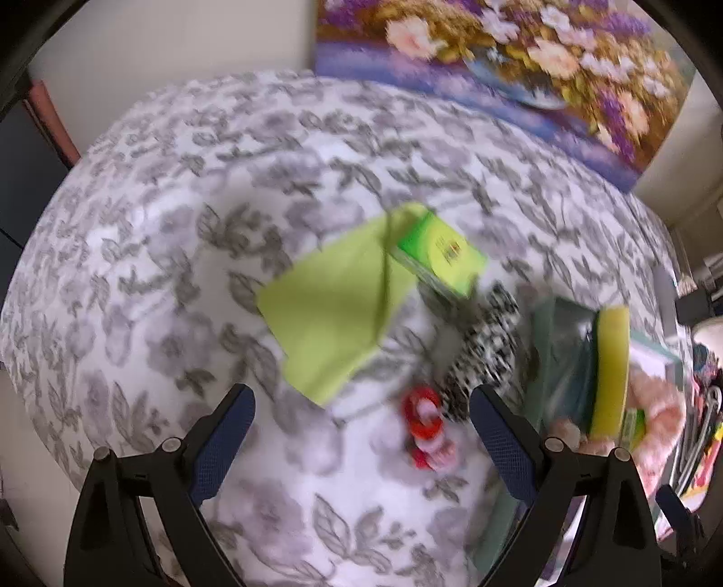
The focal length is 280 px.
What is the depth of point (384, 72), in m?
0.307
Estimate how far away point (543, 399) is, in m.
0.156
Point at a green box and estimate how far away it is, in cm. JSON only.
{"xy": [438, 253], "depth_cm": 19.3}
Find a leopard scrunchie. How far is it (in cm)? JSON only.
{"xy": [484, 352], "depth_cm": 15.0}
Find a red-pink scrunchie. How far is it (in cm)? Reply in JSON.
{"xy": [425, 425], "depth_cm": 15.6}
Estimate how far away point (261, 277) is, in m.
0.212
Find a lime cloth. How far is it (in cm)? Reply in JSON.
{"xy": [335, 312], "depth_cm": 20.2}
